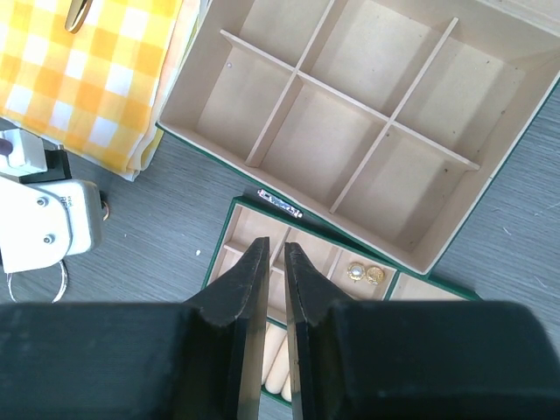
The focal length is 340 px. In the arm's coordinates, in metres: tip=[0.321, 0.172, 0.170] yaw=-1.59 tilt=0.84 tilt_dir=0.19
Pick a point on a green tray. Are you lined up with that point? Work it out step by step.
Green tray: at (219, 238)
Going straight down, the gripper lands at: (316, 221)
Offset right in the image ~ -0.091 m
Offset up in the image ~ -0.019 m
Image right, in the arm's axes = (cos(yaw), sin(yaw)) = (cos(-1.59), sin(-1.59)) = (-0.019, -1.000)
Image up, in the arm's axes = (-sin(yaw), cos(yaw)) = (1.000, -0.019)
Move = offset right * image right + offset up * image up = -0.091 * (-0.019, -1.000) + (-0.019) * (1.000, -0.019) = (-0.017, 0.091) m
Target = tip + move = (0.321, 0.172) + (-0.017, 0.091) = (0.304, 0.263) m
Length of the move = sqrt((-0.017)**2 + 0.091**2) = 0.093 m
Lined up (within 0.02 m)? 0.093 >= 0.02, so no
